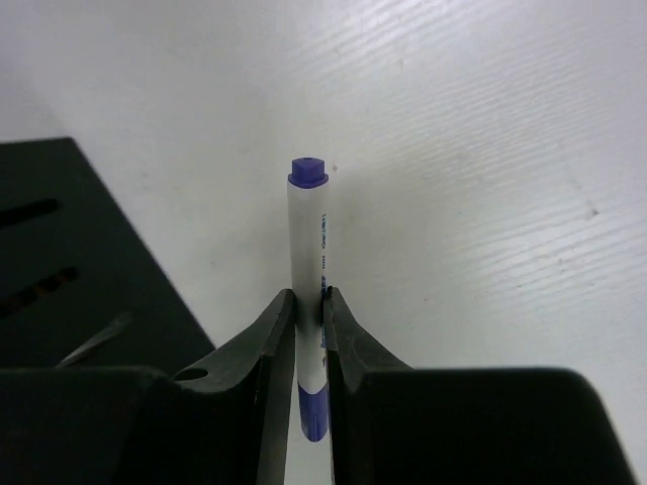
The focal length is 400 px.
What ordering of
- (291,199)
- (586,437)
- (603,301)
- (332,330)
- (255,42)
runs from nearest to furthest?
1. (586,437)
2. (332,330)
3. (291,199)
4. (255,42)
5. (603,301)

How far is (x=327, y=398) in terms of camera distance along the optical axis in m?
0.16

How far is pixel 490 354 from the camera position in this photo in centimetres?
21.3

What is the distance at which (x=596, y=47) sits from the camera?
0.16m

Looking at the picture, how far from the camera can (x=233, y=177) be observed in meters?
0.20

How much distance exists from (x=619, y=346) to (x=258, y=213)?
7.72 inches

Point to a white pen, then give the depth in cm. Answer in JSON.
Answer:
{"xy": [308, 243], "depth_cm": 12.7}

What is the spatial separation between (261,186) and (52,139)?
10.4 cm

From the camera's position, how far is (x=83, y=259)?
0.588ft

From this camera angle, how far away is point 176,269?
0.22 m

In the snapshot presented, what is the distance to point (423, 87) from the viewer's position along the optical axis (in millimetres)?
171

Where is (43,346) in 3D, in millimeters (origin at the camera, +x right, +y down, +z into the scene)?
(-105, 38, 147)

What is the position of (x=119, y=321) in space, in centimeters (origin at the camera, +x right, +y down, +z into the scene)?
(-9.4, 3.5, 18.1)

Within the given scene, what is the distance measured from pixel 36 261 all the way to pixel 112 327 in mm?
41

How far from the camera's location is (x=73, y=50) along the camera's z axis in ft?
0.61

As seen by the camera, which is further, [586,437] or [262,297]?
[262,297]

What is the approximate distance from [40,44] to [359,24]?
151 mm

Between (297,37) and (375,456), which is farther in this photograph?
(297,37)
